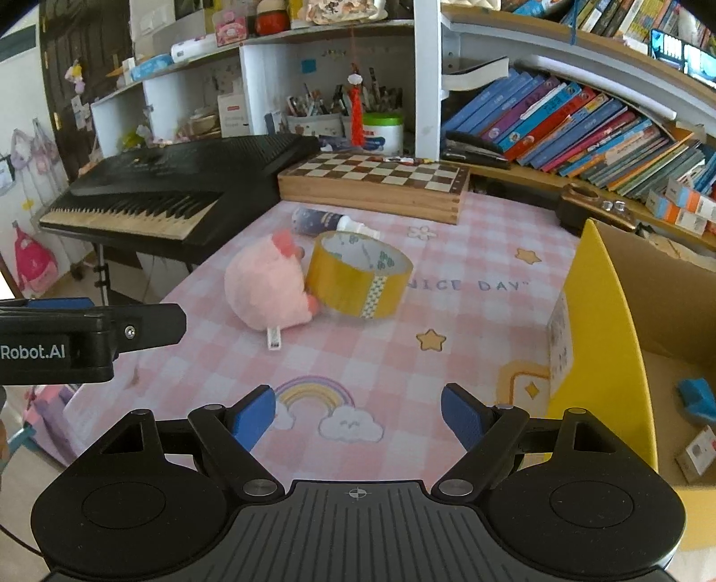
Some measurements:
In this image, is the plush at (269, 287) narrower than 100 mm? yes
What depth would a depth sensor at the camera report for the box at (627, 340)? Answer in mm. 123 mm.
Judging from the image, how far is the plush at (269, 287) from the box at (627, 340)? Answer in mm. Straight line: 242 mm.
